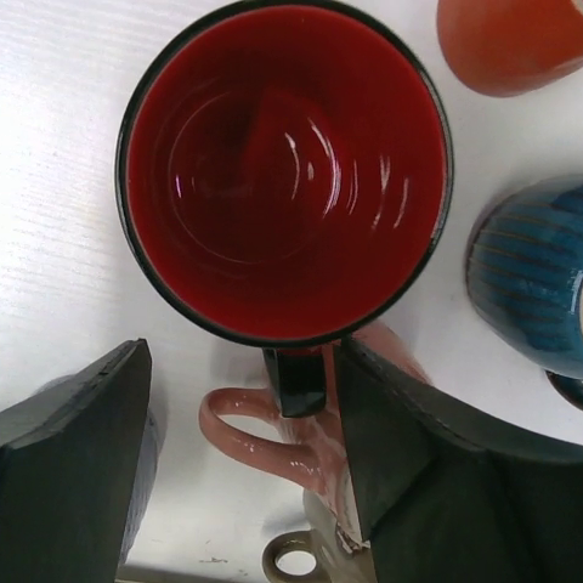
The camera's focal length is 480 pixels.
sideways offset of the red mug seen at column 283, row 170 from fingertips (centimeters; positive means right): 1.7
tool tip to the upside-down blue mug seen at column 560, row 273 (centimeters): 11.8
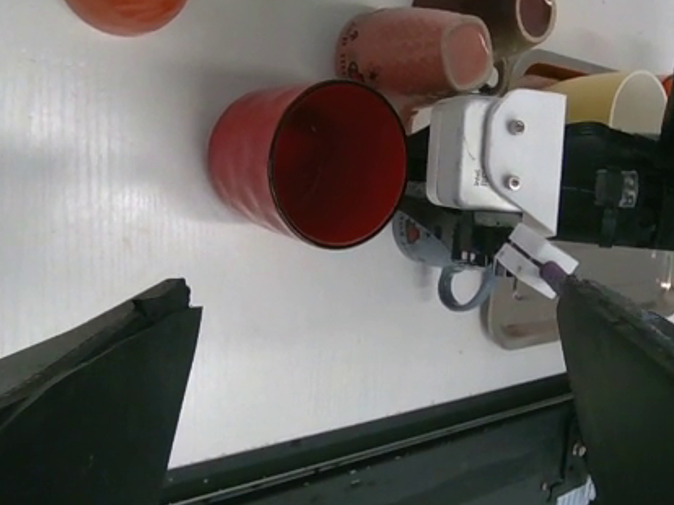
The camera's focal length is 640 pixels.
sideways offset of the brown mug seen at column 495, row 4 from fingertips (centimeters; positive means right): 7.1
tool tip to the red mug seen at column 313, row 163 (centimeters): 27.1
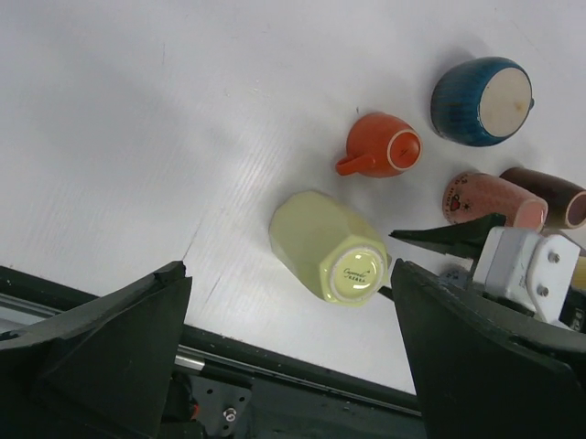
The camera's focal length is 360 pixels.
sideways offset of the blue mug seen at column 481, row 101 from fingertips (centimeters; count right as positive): 17.0
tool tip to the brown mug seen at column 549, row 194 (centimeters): 36.6
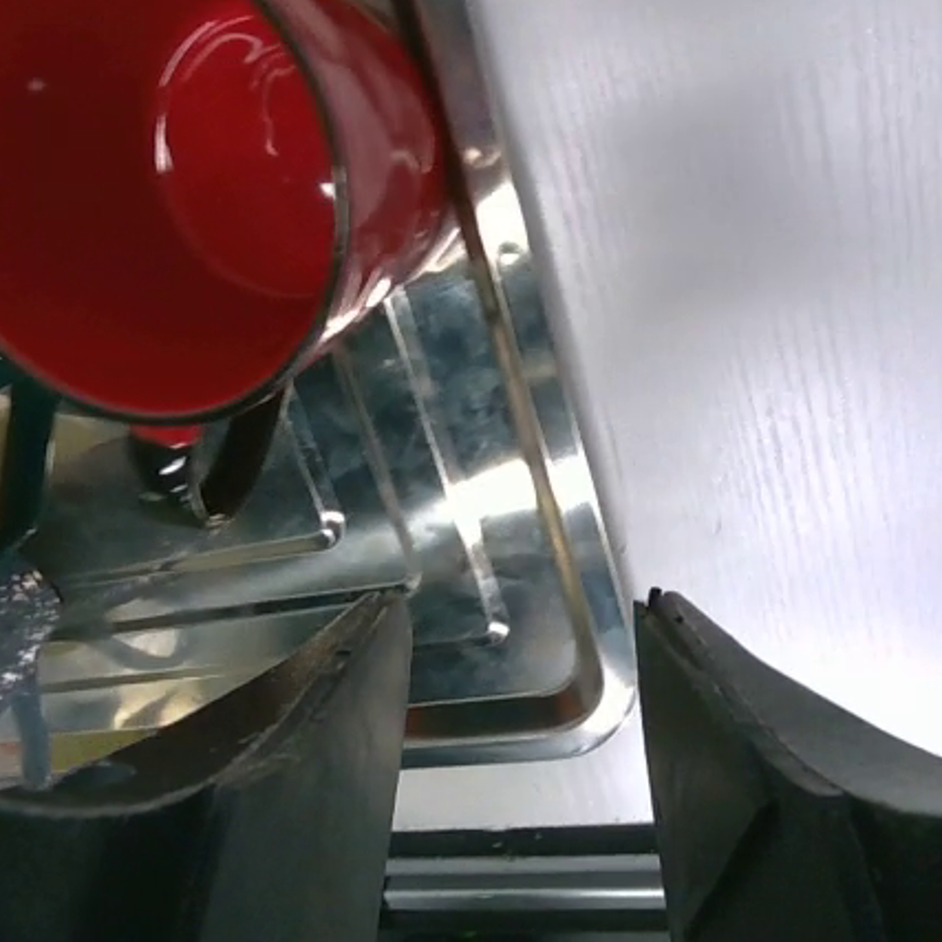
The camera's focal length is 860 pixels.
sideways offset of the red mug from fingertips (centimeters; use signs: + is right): -9.4
